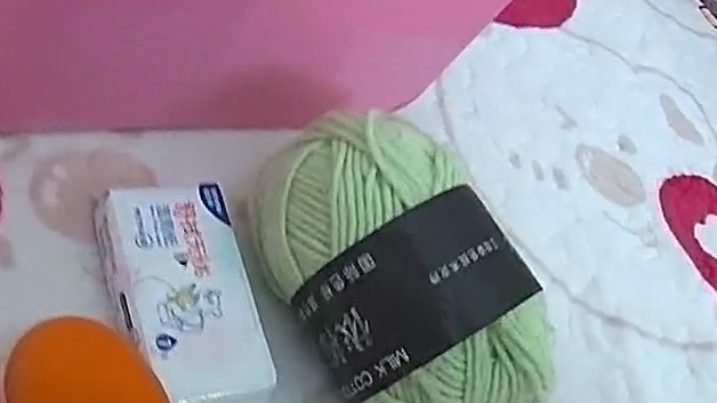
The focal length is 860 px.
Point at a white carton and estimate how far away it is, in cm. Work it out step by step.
Pixel: (176, 276)
Endpoints: (122, 319), (250, 283)
Span in pixels = sqrt((250 - 122)^2 + (319 - 283)^2) = 133 px
Actual span: about 4.5 cm
Depth = focal length * actual span / span in pixels = 860 * 4.5 / 133 = 29.1 cm
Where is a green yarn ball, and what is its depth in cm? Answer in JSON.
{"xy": [354, 172], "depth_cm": 26.1}
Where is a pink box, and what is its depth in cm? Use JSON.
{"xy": [49, 8], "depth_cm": 23.2}
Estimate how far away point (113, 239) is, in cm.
27.5
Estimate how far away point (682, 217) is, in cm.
42.1
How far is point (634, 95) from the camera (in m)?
0.449
